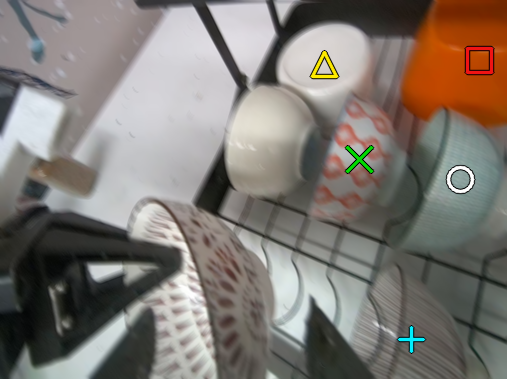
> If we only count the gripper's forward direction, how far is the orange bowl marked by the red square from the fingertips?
15.4 centimeters
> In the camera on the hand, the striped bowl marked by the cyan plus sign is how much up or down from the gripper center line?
down: 5.1 centimeters
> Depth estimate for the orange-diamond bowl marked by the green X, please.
19.3 centimeters
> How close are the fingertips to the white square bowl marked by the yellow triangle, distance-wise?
26.8 centimeters
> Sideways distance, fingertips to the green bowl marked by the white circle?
right: 14.4 centimeters
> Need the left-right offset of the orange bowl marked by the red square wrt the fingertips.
right: 19.7 centimeters
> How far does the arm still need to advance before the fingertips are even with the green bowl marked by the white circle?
7.9 centimeters
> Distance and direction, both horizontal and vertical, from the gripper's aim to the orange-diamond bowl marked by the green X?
right: 9.7 centimeters; up: 0.8 centimeters
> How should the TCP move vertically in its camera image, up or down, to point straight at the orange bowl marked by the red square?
up
